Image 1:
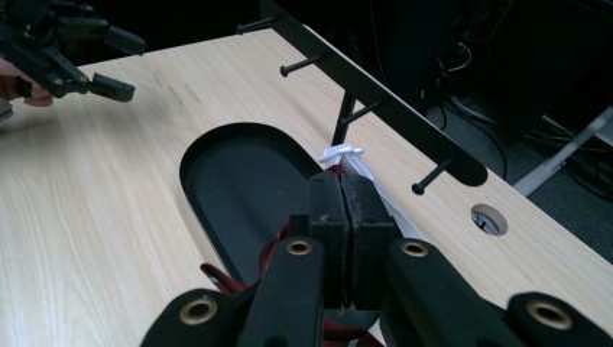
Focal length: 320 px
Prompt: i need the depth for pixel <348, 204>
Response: approximately 0.089 m

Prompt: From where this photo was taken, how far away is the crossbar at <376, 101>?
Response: approximately 0.234 m

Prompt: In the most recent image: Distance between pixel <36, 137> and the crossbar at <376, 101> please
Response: approximately 0.437 m

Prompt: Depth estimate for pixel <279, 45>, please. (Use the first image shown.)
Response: approximately 0.631 m

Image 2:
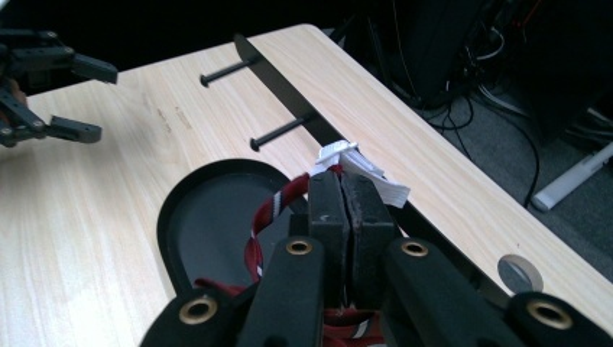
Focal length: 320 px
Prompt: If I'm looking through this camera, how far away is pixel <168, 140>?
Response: approximately 0.424 m

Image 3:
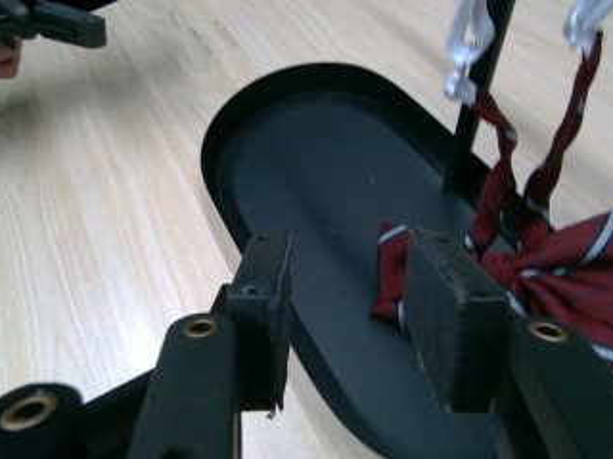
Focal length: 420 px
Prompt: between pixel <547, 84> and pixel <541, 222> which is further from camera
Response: pixel <547, 84>

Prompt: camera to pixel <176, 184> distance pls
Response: approximately 0.321 m

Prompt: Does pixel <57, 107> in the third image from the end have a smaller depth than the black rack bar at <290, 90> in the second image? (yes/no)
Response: no

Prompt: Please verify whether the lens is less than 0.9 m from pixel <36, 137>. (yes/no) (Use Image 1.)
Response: yes

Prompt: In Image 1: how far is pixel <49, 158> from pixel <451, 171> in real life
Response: approximately 0.453 m

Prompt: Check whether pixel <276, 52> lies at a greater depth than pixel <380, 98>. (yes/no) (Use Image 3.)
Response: yes

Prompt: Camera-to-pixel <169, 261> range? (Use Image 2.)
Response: approximately 0.318 m

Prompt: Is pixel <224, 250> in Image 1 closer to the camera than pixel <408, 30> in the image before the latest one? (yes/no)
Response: yes

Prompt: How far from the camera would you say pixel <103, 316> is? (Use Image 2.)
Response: approximately 0.293 m

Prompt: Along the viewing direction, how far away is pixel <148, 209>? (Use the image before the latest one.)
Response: approximately 0.362 m

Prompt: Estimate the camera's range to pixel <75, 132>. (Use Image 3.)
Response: approximately 0.367 m

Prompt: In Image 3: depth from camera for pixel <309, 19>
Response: approximately 0.406 m

